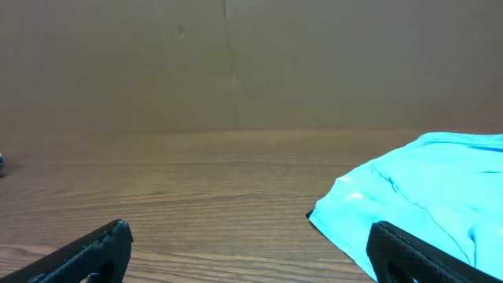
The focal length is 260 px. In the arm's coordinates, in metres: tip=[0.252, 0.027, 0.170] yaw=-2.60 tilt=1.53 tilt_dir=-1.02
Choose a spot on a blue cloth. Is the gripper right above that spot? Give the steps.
Blue cloth: pixel (427, 188)
Where the gripper would land: below the picture
Gap right in the picture ≈ 0.244 m
Gap up in the picture ≈ 0.229 m
Picture right, in the arm's axes = (cos(yaw), sin(yaw)) = (cos(-2.60), sin(-2.60)) = (-0.857, -0.516)
Picture up, in the arm's axes = (-sin(yaw), cos(yaw)) = (0.516, -0.857)
Move = gap right × picture right + gap up × picture up = 0.244 × (-0.857, -0.516) + 0.229 × (0.516, -0.857) = (-0.091, -0.322) m
New position = tip + move = (0.252, 0.027) + (-0.091, -0.322) = (0.161, -0.295) m
Distance to move = √((-0.091)² + (-0.322)²) = 0.335 m
Lined up (within 0.02 m)? 0.335 ≥ 0.02, so no
